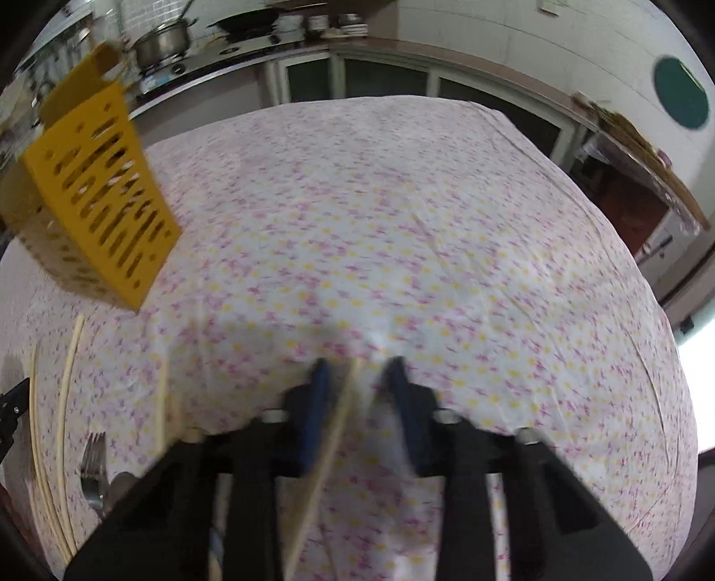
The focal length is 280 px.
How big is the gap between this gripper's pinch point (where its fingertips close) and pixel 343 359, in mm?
10

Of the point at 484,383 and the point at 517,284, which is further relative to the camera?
the point at 517,284

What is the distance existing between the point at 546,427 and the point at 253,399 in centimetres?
14.7

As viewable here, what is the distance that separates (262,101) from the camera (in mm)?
925

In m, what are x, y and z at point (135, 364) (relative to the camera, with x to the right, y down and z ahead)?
(-0.134, 0.043, 0.121)

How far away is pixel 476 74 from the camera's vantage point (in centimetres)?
60.9

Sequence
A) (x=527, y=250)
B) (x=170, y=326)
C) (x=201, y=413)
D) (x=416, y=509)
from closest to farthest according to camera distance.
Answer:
(x=416, y=509) → (x=201, y=413) → (x=170, y=326) → (x=527, y=250)

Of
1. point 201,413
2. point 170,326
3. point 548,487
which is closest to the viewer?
point 548,487

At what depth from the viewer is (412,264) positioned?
15.7cm

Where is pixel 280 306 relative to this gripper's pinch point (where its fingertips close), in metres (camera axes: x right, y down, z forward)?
(-0.042, -0.030, 0.013)

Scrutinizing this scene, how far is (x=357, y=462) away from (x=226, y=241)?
0.510 feet

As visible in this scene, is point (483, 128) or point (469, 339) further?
point (483, 128)

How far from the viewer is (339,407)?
0.378ft

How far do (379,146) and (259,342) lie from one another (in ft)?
0.671

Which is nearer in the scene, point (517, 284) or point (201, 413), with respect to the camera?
point (201, 413)

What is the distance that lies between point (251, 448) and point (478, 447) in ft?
0.206

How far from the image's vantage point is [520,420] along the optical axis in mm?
108

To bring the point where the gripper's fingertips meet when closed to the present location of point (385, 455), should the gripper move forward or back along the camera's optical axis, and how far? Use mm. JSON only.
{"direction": "back", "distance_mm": 26}

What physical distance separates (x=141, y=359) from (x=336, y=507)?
135 millimetres

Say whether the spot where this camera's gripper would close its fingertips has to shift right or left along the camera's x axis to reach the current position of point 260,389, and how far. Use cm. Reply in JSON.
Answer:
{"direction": "left", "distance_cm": 4.7}

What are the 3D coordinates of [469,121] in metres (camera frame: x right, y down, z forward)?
(0.146, -0.224, 0.286)

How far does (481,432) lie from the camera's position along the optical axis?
0.067 meters

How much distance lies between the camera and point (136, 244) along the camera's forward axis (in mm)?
130

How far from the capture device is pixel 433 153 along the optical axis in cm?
22.9

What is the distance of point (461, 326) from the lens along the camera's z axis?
0.446 ft

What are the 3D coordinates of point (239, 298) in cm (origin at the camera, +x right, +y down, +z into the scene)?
(-6.7, 0.3, 14.6)

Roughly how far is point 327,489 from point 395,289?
4.18 inches
